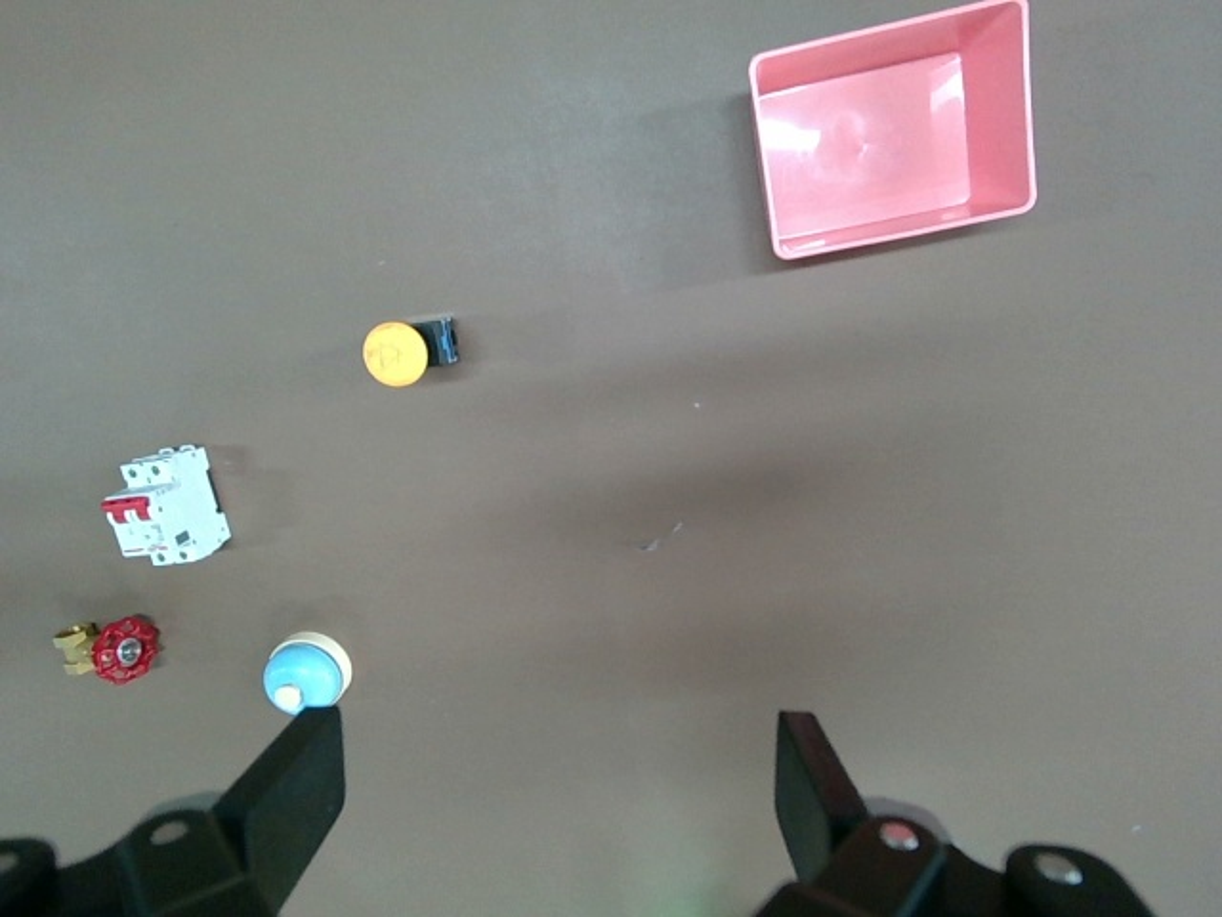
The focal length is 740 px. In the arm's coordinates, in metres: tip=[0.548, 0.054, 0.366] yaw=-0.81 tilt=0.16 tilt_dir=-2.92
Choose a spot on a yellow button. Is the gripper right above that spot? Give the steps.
Yellow button: at (396, 354)
Going straight down, the gripper lands at: (636, 414)
Error right in the picture ~ -0.142 m
Error up in the picture ~ 0.052 m
Picture right, in the arm's axes = (cos(yaw), sin(yaw)) = (cos(-0.81), sin(-0.81)) = (0.689, -0.724)
Picture up, in the arm's axes = (-sin(yaw), cos(yaw)) = (0.724, 0.689)
Move = error right * picture right + error up * picture up = -0.142 * (0.689, -0.724) + 0.052 * (0.724, 0.689) = (-0.060, 0.139) m
New position = tip + move = (0.548, 0.054) + (-0.060, 0.139) = (0.488, 0.193) m
Length of the move = sqrt((-0.060)**2 + 0.139**2) = 0.151 m
Lined up (within 0.02 m)? 0.151 >= 0.02, so no
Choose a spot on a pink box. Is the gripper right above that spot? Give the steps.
Pink box: at (892, 128)
Going straight down, the gripper lands at: (636, 414)
Error right in the picture ~ 0.163 m
Error up in the picture ~ 0.184 m
Picture right, in the arm's axes = (cos(yaw), sin(yaw)) = (cos(-0.81), sin(-0.81)) = (0.689, -0.724)
Picture up, in the arm's axes = (-sin(yaw), cos(yaw)) = (0.724, 0.689)
Move = error right * picture right + error up * picture up = 0.163 * (0.689, -0.724) + 0.184 * (0.724, 0.689) = (0.246, 0.009) m
New position = tip + move = (0.548, 0.054) + (0.246, 0.009) = (0.794, 0.063) m
Length of the move = sqrt(0.246**2 + 0.009**2) = 0.246 m
Lined up (within 0.02 m)? 0.246 >= 0.02, so no
